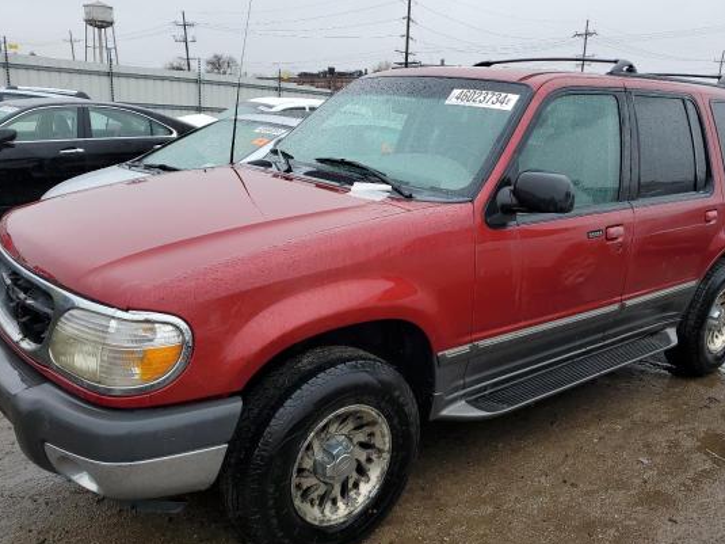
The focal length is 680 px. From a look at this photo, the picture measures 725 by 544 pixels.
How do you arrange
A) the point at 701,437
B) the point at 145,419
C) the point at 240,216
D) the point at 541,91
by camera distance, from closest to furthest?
the point at 145,419 < the point at 240,216 < the point at 541,91 < the point at 701,437

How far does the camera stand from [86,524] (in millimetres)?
2880

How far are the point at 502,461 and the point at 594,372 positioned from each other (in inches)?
27.6

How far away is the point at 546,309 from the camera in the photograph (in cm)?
324

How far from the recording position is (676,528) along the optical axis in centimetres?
300

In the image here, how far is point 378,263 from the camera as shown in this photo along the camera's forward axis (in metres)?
2.57

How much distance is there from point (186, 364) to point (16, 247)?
38.8 inches

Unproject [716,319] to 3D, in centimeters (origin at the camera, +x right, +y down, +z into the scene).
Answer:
(243, 33, 462)

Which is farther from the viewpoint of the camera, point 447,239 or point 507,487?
point 507,487

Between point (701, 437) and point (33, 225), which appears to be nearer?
point (33, 225)

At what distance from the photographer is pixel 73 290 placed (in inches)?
87.7

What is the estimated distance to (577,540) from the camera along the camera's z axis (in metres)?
2.89

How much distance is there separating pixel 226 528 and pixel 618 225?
2374 millimetres

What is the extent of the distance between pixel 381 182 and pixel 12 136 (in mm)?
5981

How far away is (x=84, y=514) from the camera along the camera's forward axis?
9.66 feet

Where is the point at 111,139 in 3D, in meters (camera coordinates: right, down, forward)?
(-3.06, -1.62, 8.44)

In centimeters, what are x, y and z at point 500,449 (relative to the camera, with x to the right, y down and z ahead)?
(74, 95, 364)

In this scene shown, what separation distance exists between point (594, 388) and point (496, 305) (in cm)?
190

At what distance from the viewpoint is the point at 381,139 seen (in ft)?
11.2

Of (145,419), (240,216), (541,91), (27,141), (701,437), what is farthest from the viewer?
(27,141)

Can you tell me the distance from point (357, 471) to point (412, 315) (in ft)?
2.16

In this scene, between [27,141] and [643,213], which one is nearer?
[643,213]

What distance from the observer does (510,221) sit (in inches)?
118
